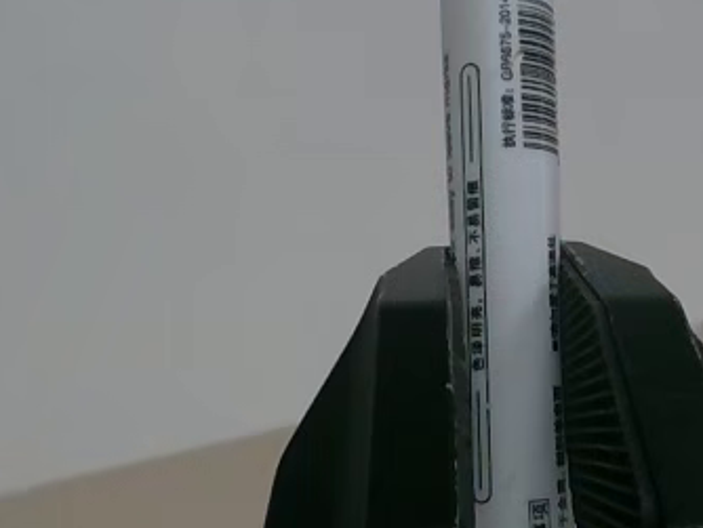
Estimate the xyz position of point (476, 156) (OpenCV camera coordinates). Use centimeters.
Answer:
(1.4, -1.2, 9.4)

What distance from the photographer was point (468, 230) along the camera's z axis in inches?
3.70

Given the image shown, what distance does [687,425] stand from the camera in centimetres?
6.2

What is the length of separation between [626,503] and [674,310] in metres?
0.020

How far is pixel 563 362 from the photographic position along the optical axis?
90 millimetres

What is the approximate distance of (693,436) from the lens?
61 mm

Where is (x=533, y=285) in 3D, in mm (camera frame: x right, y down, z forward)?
(21, 2, 92)

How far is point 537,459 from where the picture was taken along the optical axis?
0.301 feet

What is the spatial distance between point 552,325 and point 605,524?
2.9 centimetres

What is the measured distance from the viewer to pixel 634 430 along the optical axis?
63 mm

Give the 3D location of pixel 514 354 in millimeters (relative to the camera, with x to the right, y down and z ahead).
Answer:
(18, 10, 92)

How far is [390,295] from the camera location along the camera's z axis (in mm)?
80

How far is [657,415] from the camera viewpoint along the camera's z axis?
0.205ft

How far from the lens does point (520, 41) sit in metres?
0.094
